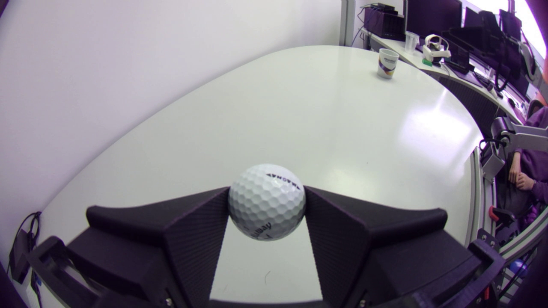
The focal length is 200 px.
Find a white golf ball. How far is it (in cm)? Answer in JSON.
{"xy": [266, 201], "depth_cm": 10.8}
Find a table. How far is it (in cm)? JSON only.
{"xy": [325, 128], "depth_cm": 44.3}
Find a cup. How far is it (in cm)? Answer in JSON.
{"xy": [388, 63], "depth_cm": 56.8}
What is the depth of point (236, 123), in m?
0.48
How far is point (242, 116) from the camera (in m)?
0.50
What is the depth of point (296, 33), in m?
0.91
